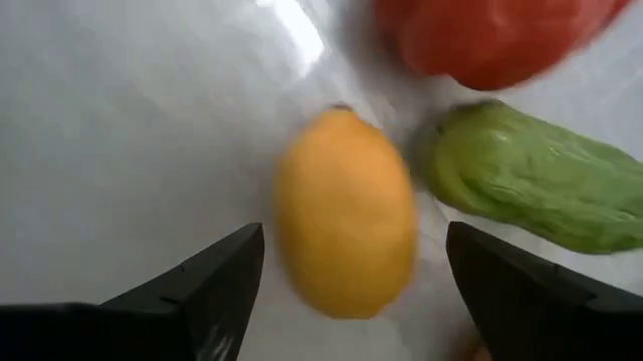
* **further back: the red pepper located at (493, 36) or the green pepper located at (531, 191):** green pepper
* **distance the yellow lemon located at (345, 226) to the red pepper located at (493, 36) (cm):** 7.4
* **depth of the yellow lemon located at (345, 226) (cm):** 10.3
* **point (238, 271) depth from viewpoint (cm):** 8.3
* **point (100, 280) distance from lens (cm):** 14.3
